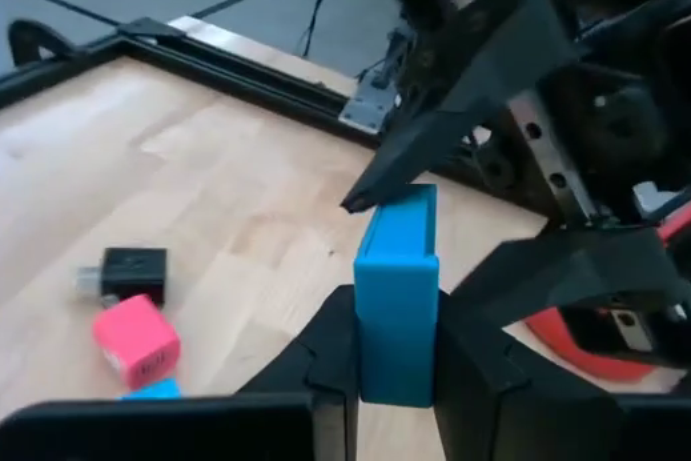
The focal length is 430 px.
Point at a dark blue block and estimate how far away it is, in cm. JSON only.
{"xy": [398, 260], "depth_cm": 8.1}
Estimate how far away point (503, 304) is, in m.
0.12
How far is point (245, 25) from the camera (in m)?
2.74
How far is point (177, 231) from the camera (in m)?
0.34
